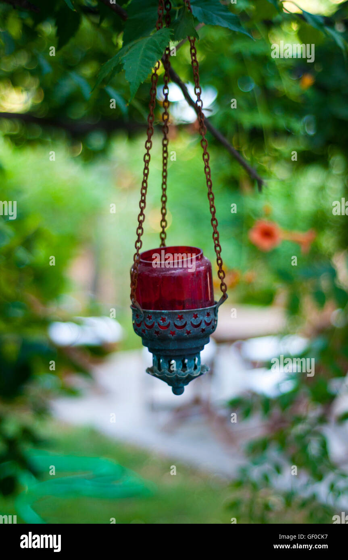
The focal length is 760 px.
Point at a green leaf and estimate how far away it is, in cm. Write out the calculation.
Pixel: (144, 57)
Opposite edges: (130, 99), (165, 28)
Apparent span = √((165 - 130)² + (99 - 28)²) = 79 px
Real span ≈ 7.2 cm
Distance = focal length · real span / apparent span = 760 · 7.2 / 79 = 69.3 cm
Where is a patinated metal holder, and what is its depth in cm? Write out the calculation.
Pixel: (176, 341)
Opposite edges: (174, 393), (178, 311)
Apparent span = √((178 - 174)² + (393 - 311)²) = 82 px
Real span ≈ 8.7 cm
Distance = focal length · real span / apparent span = 760 · 8.7 / 82 = 80.6 cm
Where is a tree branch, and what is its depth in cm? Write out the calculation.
Pixel: (216, 131)
Opposite edges: (162, 60), (261, 189)
Apparent span = √((261 - 162)² + (189 - 60)²) = 163 px
Real span ≈ 19.8 cm
Distance = focal length · real span / apparent span = 760 · 19.8 / 163 = 92.3 cm
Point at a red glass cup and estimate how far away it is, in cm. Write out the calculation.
Pixel: (174, 278)
Opposite edges: (138, 278), (211, 280)
Apparent span = √((211 - 138)² + (280 - 278)²) = 73 px
Real span ≈ 7.7 cm
Distance = focal length · real span / apparent span = 760 · 7.7 / 73 = 80.2 cm
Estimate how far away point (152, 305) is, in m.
0.790
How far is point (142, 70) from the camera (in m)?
0.680
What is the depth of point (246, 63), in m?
1.320
